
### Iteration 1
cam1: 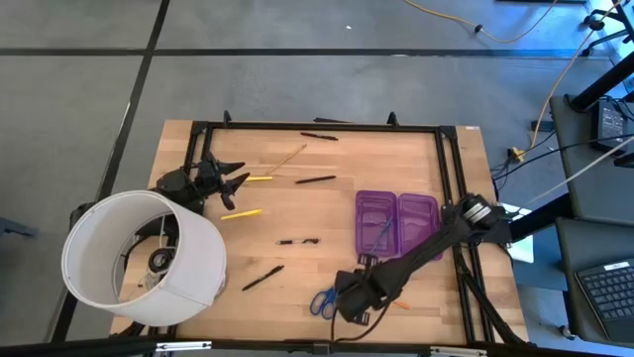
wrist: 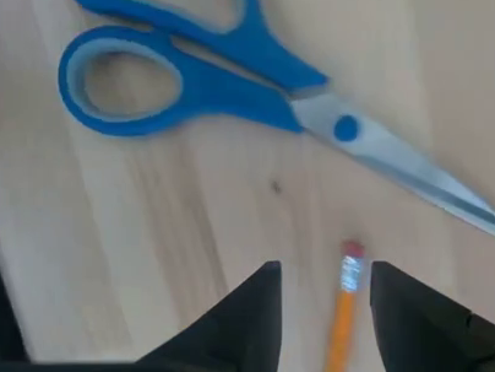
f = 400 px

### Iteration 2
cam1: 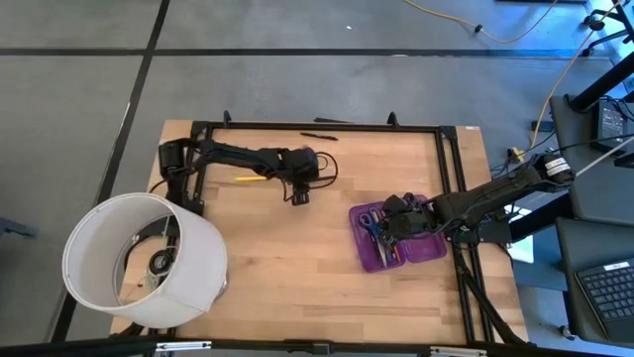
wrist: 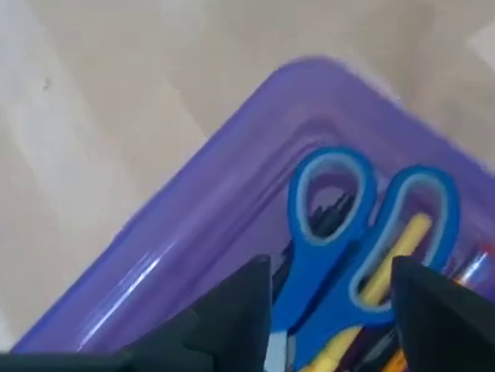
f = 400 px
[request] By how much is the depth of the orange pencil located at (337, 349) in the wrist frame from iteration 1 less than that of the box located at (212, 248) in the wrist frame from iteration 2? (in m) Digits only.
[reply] 0.033
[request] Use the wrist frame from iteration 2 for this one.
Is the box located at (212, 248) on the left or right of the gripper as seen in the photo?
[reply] left
